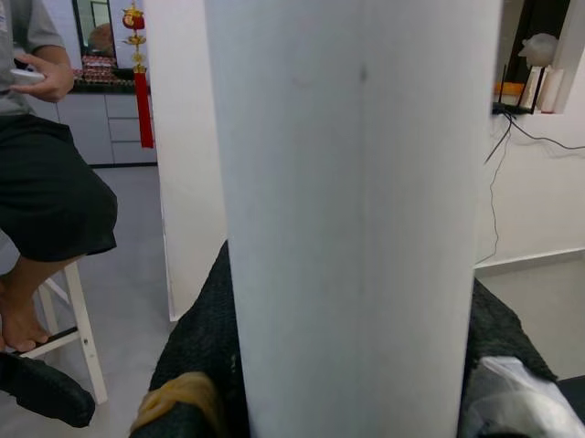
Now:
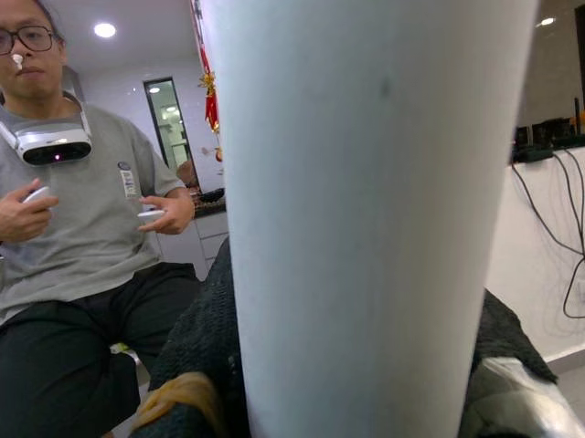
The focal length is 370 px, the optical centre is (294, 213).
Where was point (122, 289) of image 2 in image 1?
out of view
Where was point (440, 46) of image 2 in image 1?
out of view
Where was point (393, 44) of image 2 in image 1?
out of view
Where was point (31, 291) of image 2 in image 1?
out of view
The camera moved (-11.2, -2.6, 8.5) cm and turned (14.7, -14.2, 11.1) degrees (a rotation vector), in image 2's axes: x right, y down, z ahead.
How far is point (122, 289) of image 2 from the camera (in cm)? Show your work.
In image 1: out of view, so can't triangulate
Depth ≈ 93.4 cm
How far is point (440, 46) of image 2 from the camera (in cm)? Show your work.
In image 1: out of view, so can't triangulate
Depth ≈ 4.7 cm
